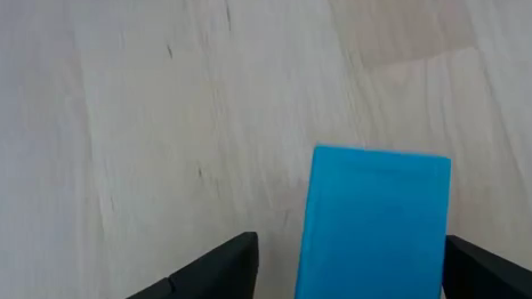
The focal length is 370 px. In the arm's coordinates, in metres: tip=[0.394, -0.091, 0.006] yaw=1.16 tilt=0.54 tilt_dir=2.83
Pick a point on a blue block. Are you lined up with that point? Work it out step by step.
Blue block: at (371, 261)
Spot straight below the gripper: (347, 249)
Offset right in the image ≈ 0.005 m
Offset up in the image ≈ -0.003 m
Image right, in the arm's axes = (cos(yaw), sin(yaw)) = (cos(1.16), sin(1.16)) = (0.399, 0.917)
Image up, in the arm's axes = (-sin(yaw), cos(yaw)) = (-0.917, 0.399)
Move = offset right × image right + offset up × image up = 0.005 × (0.399, 0.917) + (-0.003) × (-0.917, 0.399) = (0.005, 0.003) m
Goal = tip + move = (0.394, -0.091) + (0.005, 0.003) = (0.399, -0.088) m
Length of the move = √(0.005² + 0.003²) = 0.006 m
Lined up (within 0.02 m)? 0.006 < 0.02, so yes
